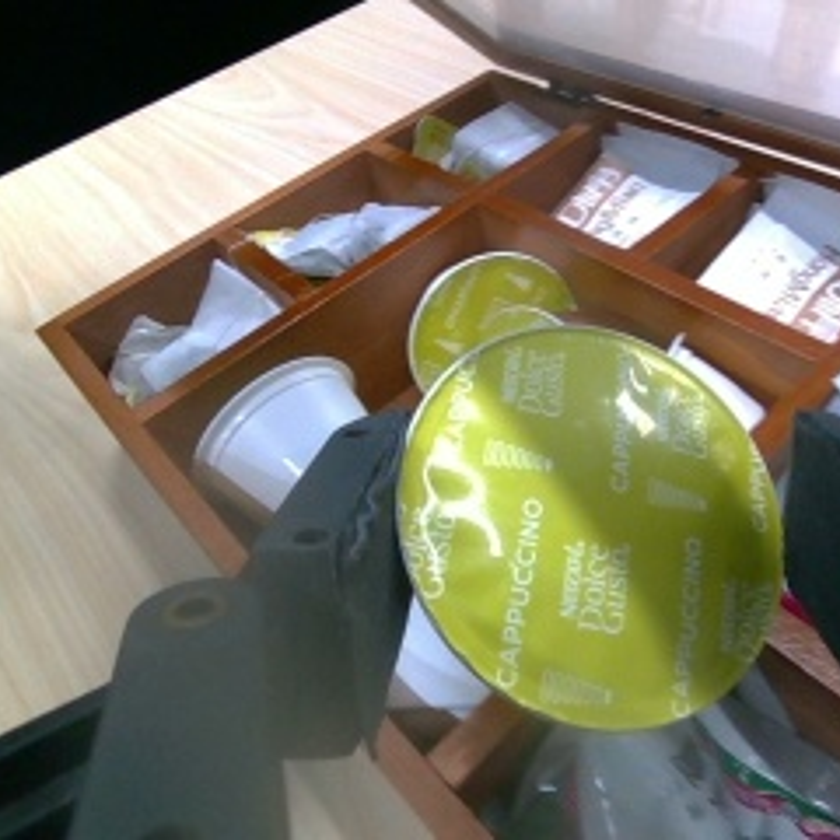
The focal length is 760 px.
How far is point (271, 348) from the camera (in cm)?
21.6
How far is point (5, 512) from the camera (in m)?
0.26
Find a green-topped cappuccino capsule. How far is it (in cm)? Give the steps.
Location: (589, 519)
Opposite edges: (591, 330), (591, 726)
Apparent size = 726 - 330 = 396 px
Actual size ≈ 4.6 cm
Depth = focal length * actual size / apparent size = 760 * 4.6 / 396 = 8.8 cm
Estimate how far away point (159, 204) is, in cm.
38.4
